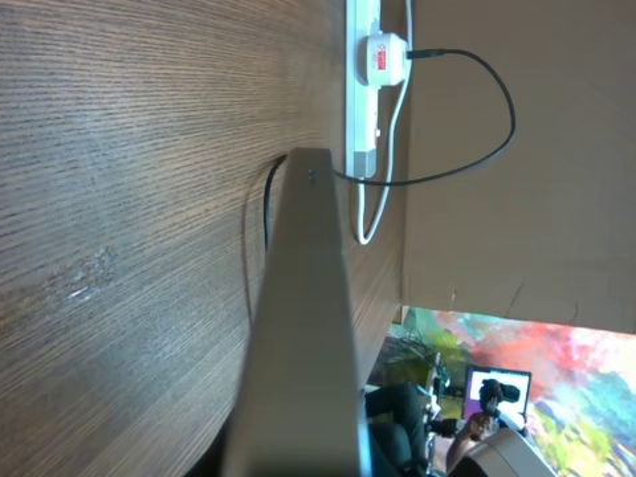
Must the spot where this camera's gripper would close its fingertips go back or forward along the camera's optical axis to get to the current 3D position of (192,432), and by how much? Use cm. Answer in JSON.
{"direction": "back", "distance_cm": 3.1}

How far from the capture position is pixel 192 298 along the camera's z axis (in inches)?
9.50

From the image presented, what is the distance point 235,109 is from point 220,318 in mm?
132

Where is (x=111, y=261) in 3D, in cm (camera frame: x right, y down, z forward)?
(-9.1, 1.0, 18.4)

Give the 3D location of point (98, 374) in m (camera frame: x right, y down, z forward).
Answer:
(-0.096, 0.059, 0.183)

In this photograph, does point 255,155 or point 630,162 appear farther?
point 630,162

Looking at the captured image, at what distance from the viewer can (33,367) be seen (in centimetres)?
15.4

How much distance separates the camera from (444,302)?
37.17 inches

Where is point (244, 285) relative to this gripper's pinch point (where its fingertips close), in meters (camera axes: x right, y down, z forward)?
(-0.046, -0.002, 0.200)

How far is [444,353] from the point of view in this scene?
2.704 m

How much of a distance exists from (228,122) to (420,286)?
763 millimetres

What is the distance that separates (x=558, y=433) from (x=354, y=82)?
2.773m

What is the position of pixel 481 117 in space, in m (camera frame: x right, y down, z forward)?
(0.295, -0.219, 0.788)

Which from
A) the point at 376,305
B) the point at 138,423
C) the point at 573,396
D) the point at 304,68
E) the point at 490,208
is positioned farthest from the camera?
the point at 573,396

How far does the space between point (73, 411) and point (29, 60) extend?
0.447 ft

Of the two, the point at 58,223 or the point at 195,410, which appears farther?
the point at 58,223

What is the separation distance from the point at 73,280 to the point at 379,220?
21.45 inches

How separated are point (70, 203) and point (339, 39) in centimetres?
34.2

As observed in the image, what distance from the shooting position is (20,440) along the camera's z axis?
0.496 ft

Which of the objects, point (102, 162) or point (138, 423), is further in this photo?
point (138, 423)

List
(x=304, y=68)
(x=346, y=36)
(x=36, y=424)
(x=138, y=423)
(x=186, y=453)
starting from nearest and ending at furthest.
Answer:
1. (x=186, y=453)
2. (x=36, y=424)
3. (x=138, y=423)
4. (x=304, y=68)
5. (x=346, y=36)

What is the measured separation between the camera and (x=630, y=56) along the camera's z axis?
0.691 meters

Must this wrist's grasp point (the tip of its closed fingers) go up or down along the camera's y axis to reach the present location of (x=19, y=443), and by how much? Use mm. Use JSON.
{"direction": "down", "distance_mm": 41}

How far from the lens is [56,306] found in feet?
0.526

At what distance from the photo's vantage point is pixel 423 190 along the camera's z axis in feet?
2.861

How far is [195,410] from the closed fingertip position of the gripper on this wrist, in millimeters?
30

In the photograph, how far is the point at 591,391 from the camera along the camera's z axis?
2379 millimetres
